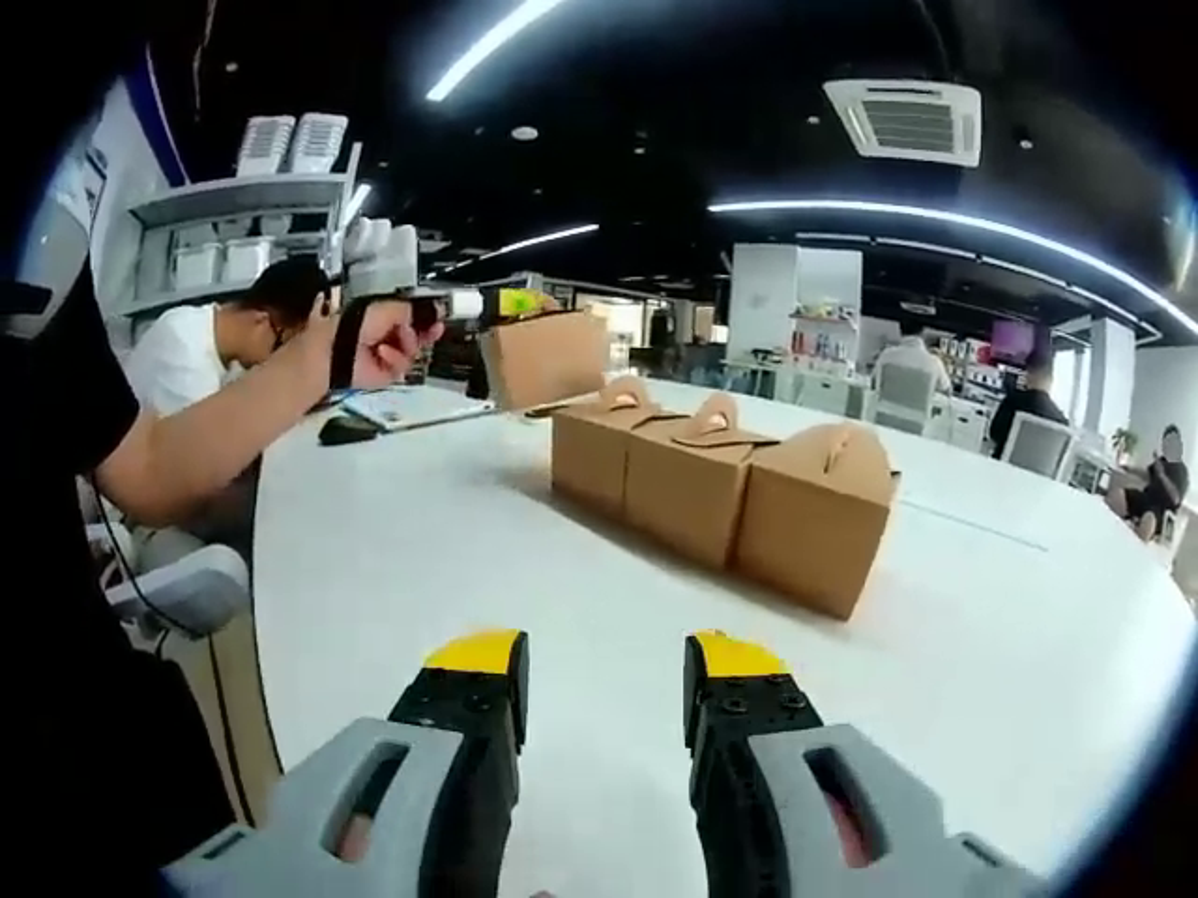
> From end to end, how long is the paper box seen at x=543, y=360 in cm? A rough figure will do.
12 cm.
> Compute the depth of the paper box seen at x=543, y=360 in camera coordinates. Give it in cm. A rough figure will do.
36 cm.
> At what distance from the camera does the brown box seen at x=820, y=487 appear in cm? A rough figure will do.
21 cm.
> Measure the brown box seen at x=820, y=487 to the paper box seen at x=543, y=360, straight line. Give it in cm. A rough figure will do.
26 cm.
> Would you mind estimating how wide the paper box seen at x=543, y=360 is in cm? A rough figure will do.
8 cm.
